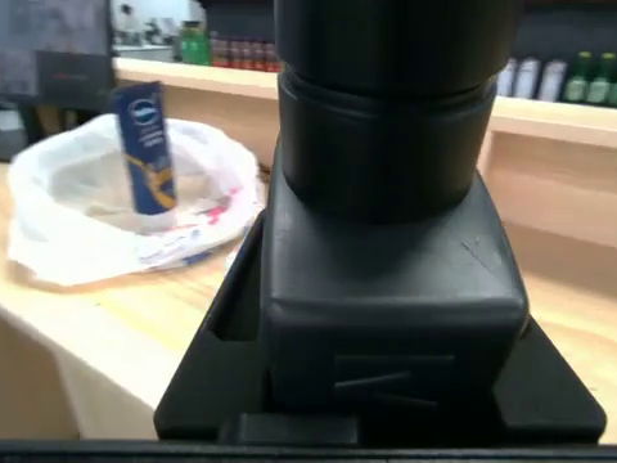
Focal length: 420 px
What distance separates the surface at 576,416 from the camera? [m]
~0.065 metres
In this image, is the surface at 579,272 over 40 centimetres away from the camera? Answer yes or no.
Yes
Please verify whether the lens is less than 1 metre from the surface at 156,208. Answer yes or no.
Yes
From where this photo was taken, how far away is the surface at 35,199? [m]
~0.553 metres
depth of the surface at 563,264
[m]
~0.518 metres
